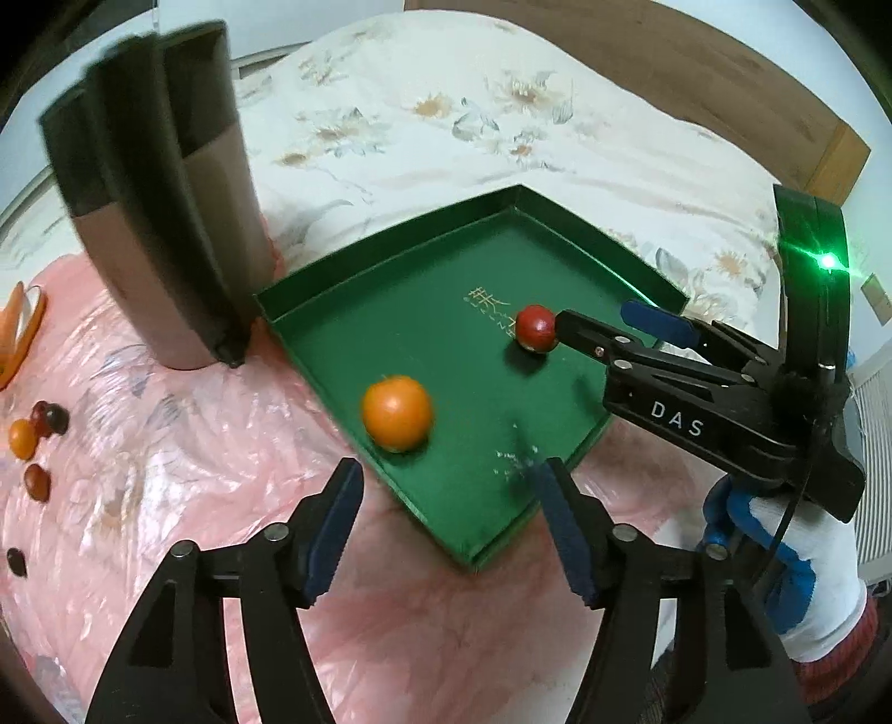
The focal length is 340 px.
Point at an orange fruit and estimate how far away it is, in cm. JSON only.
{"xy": [397, 412], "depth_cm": 16.6}
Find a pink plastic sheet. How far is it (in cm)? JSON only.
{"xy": [168, 502], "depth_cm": 14.9}
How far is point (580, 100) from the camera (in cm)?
47.0
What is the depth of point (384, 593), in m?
0.139
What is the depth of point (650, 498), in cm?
18.0
